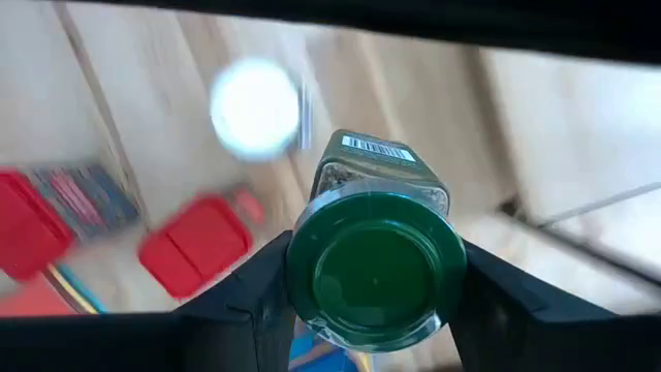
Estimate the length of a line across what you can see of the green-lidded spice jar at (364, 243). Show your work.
True size ~ 4.3 cm
Edge pixels: (295, 227), (466, 267)
Apparent size = sqrt((466 - 295)**2 + (267 - 227)**2) = 176 px
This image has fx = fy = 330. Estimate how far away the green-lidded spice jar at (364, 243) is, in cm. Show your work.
Depth = focal length * true size / apparent size = 330 * 4.3 / 176 = 8.1 cm
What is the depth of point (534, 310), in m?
0.059
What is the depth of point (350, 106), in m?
0.274
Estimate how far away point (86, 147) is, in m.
0.276
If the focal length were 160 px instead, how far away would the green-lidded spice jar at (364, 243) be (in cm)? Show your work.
Depth = focal length * true size / apparent size = 160 * 4.3 / 176 = 3.9 cm
